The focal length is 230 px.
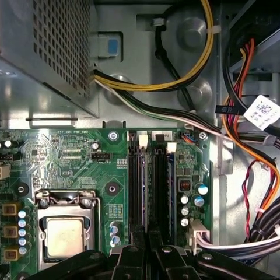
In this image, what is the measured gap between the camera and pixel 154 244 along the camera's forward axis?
11.6 centimetres

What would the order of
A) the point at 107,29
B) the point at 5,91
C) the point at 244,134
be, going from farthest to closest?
the point at 107,29 → the point at 244,134 → the point at 5,91

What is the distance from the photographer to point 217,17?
0.196m

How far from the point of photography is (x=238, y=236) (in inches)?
7.97

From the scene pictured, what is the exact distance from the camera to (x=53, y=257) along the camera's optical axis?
0.181m

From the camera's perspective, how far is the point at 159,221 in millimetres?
181

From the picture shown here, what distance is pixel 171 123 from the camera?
0.630 feet

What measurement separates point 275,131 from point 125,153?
0.352 feet

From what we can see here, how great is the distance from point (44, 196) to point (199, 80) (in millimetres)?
161

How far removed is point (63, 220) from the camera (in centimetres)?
18.0

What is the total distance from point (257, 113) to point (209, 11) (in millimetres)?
74

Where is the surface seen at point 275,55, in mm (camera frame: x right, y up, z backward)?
(91, 57, -158)

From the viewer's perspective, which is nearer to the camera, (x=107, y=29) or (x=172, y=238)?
(x=172, y=238)

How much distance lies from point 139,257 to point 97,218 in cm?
9.4

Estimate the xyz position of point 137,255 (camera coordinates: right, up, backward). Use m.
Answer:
(-0.001, -0.051, -0.102)

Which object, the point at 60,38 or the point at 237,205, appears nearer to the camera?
the point at 60,38

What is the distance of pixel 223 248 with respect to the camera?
14.5cm
